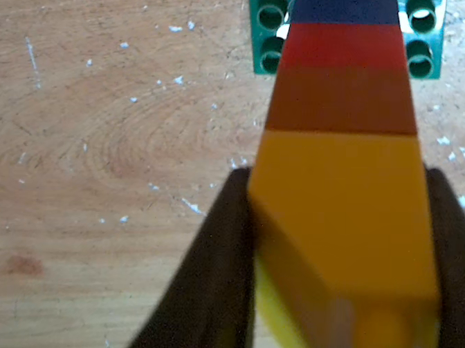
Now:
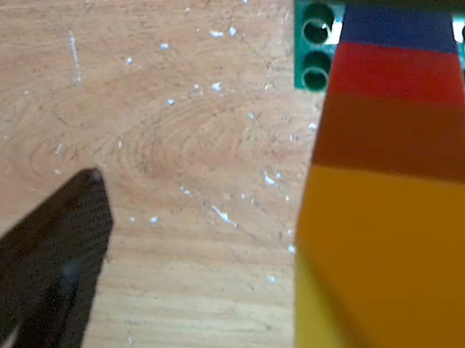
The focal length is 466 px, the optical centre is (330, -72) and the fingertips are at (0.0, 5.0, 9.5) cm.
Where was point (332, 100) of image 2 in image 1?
[283, 75]
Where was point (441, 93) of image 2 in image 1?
[384, 60]
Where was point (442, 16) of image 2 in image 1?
out of view
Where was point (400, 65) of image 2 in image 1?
[346, 39]
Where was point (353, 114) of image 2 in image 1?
[303, 85]
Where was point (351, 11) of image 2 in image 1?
out of view
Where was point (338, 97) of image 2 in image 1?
[289, 71]
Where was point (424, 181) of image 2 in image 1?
[368, 137]
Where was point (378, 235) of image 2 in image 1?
[322, 186]
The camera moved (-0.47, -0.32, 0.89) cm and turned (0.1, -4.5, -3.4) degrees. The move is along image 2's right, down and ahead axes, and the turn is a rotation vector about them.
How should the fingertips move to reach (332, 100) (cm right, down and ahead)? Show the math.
Same point in image 1: (283, 75)
Lens distortion: small
With the camera's turn undone = (283, 75) rotated by (-0.1, 4.5, 3.4) degrees = (311, 73)
Parallax in y = 73 - 100 = -27 px
Pixels from centre = 73 - (-72) = 145 px
Depth = (focal length × move down - pixels from centre × move ahead) / parallax = (466 × (-0.32) - 145 × 0.89) / (-27) = (-149.12 - 129.05) / (-27) = -278.17 / (-27) = 10.3 cm
Right of the camera ≈ 0.0 cm
Down from the camera ≈ 3.6 cm
Offset = (right, down, depth) - fingertips = (0.0, 3.6, 10.3) - (0.0, 5.0, 9.5) = (0.0, -1.4, 0.8) cm
If I closed now, would that point be between the fingertips? maybe
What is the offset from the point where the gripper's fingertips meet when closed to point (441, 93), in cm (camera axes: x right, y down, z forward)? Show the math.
Same point in image 1: (384, 60)
Lens distortion: small
With the camera's turn undone = (384, 60) rotated by (-0.1, 4.5, 3.4) degrees = (413, 67)
Parallax in x = 413 - 441 = -28 px
Pixels from centre = 413 - 330 = 83 px
Depth = (focal length × move right - pixels from centre × move ahead) / parallax = (466 × (-0.47) - 83 × 0.89) / (-28) = (-219.02 - 73.87) / (-28) = -292.89 / (-28) = 10.5 cm
Right of the camera ≈ 2.5 cm
Down from the camera ≈ 3.5 cm
Offset = (right, down, depth) - fingertips = (2.5, 3.5, 10.5) - (0.0, 5.0, 9.5) = (2.5, -1.5, 1.0) cm
If I closed now, would that point be between the fingertips? no
